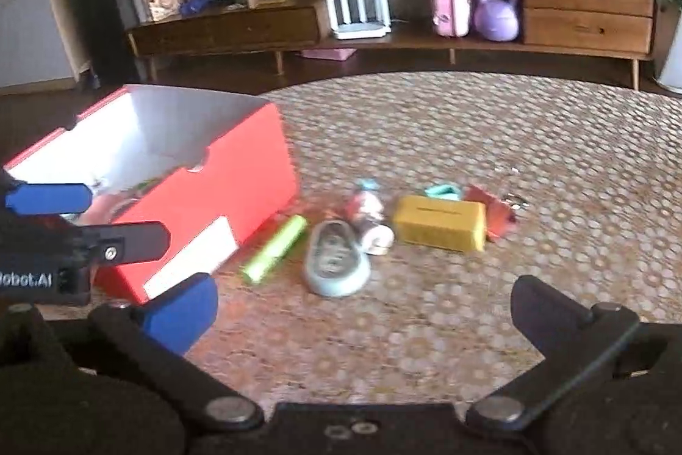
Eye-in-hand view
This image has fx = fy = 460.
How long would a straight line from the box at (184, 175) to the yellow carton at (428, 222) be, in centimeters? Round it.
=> 20 cm
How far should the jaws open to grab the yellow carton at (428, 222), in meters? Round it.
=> 0.04 m
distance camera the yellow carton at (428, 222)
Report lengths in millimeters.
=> 360 mm
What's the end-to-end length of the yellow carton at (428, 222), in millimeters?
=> 74 mm
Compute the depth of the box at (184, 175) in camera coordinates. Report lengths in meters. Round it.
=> 0.34 m
